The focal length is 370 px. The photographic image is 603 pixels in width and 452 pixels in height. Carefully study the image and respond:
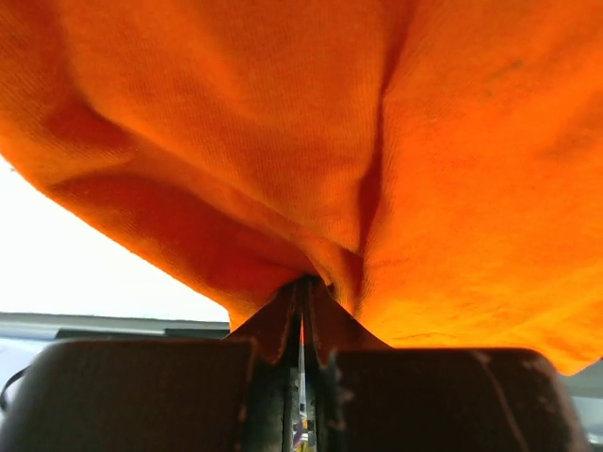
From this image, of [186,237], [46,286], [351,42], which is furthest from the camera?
[46,286]

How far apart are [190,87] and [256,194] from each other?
29mm

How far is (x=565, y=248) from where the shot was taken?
9.5 cm

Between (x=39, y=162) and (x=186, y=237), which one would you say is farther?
(x=186, y=237)

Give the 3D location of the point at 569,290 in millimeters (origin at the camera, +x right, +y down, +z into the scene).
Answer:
(82, 20, 114)

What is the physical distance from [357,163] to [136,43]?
48mm

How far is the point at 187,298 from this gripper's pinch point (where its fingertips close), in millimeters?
99

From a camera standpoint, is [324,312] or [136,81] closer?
[136,81]

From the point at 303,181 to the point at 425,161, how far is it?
2.7 centimetres

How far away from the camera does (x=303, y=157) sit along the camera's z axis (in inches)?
3.14

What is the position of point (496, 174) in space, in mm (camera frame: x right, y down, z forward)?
(41, -12, 80)

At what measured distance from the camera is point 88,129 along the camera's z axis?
3.15 inches

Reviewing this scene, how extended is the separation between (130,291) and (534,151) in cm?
21.8

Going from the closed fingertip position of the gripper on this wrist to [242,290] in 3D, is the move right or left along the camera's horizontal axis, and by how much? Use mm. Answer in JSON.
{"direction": "left", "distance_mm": 18}

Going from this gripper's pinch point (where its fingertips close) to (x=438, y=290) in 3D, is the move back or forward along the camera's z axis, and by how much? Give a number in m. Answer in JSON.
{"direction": "back", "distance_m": 0.033}

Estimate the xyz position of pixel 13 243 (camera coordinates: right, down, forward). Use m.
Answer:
(-0.140, 0.007, 0.174)

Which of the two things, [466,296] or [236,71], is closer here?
[236,71]

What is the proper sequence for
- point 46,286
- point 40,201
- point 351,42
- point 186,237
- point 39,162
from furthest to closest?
point 46,286 → point 40,201 → point 186,237 → point 39,162 → point 351,42

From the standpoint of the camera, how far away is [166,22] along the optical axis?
0.061m

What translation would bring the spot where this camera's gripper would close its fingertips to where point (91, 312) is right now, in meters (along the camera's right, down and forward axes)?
(-0.171, 0.049, 0.144)

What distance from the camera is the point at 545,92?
0.065m

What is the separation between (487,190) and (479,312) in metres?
0.063

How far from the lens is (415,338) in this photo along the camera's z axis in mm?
158

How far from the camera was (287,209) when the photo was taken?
0.092m

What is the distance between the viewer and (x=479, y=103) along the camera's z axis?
67mm

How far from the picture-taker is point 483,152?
0.076 m

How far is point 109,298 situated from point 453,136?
0.244m
